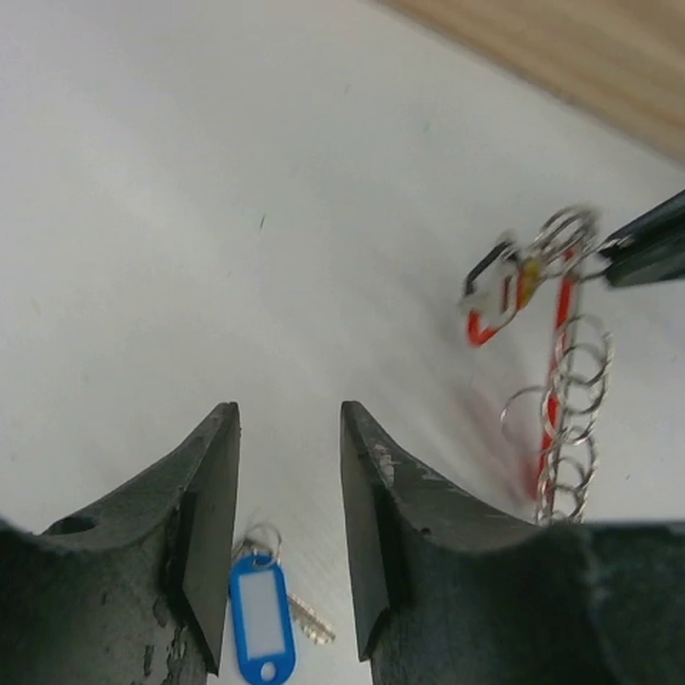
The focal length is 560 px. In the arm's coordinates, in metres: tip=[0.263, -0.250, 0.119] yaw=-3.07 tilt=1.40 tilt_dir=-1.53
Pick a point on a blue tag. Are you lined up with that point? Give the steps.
Blue tag: at (261, 614)
Where the gripper would land, going straight down: (254, 504)
Offset right in the image ≈ 0.004 m
Offset up in the image ≈ -0.042 m
Image right, in the arm's axes = (cos(yaw), sin(yaw)) = (cos(-3.07), sin(-3.07)) = (-0.997, -0.072)
Image up, in the arm's axes = (-sin(yaw), cos(yaw)) = (0.072, -0.997)
Move = offset right × image right + offset up × image up = 0.004 × (-0.997, -0.072) + (-0.042) × (0.072, -0.997) = (-0.007, 0.042) m
Goal = tip + move = (0.263, -0.250) + (-0.007, 0.042) = (0.256, -0.208) m
Distance to move = √((-0.007)² + 0.042²) = 0.043 m
Lined up (within 0.02 m)? 0.043 ≥ 0.02, so no
